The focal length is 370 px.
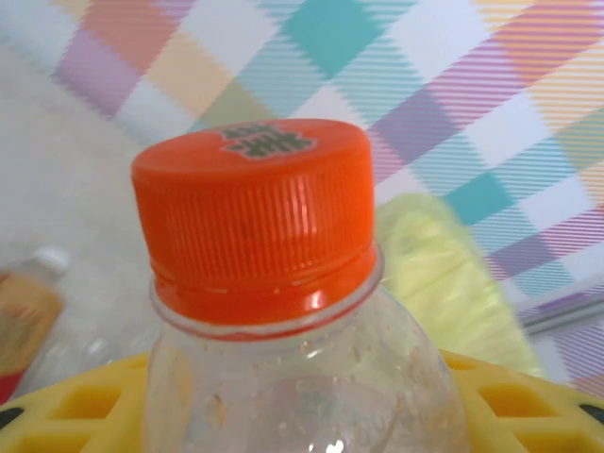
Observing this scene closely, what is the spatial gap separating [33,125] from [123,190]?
11.9cm

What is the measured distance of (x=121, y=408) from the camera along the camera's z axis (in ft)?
0.203

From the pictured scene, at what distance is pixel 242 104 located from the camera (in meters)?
0.506

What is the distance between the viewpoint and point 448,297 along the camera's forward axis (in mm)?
405

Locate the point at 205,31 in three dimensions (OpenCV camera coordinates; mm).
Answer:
(-110, -237, 444)

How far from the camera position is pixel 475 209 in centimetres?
60.3

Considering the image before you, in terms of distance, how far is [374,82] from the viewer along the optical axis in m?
0.473

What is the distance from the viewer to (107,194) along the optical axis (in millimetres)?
456

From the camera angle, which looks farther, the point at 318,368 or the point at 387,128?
the point at 387,128

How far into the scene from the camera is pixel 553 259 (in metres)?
0.668

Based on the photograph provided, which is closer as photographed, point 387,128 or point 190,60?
point 190,60

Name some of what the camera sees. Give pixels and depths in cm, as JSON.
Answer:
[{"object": "orange-capped bottle", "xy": [293, 377], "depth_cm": 6.3}, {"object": "cap", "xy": [255, 208], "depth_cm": 5.8}]

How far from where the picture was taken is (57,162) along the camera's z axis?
1.402ft

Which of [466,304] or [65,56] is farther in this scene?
[65,56]

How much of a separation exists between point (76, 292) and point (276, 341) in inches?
15.11

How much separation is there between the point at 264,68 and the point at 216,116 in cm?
10.0

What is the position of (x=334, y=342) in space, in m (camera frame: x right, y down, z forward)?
(0.007, 0.021, 0.068)

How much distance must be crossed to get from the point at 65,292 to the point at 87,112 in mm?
258
